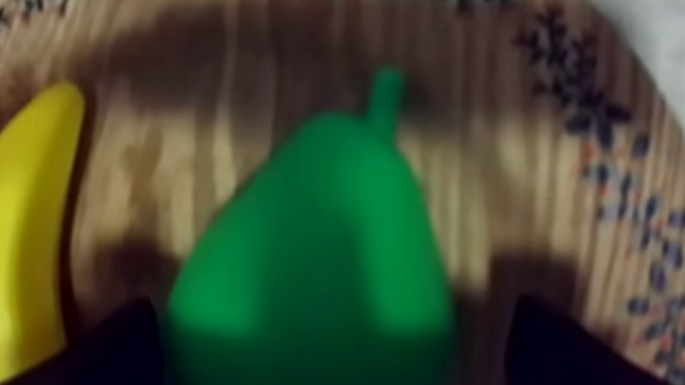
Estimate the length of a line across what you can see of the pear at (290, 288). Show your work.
Actual span ≈ 6.1 cm
Opposite edges: (167, 317), (439, 254)
Span in the image = √((439 − 167)² + (317 − 254)²) = 279 px
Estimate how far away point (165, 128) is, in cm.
15.7
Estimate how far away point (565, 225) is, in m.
0.145
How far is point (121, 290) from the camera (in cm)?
16.0
